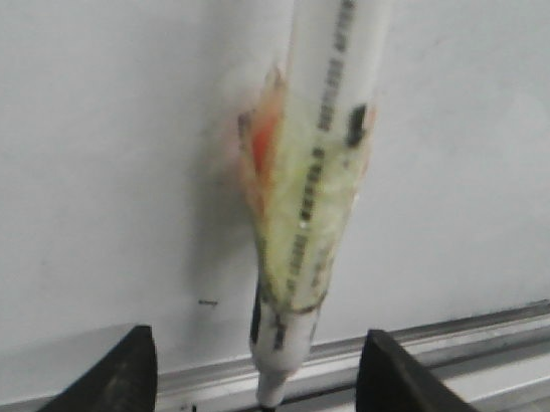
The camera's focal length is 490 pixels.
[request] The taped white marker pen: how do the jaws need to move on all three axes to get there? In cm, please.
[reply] For the tool tip to get to the taped white marker pen, move it 0.9 centimetres right, 5.5 centimetres up and 0.7 centimetres back.
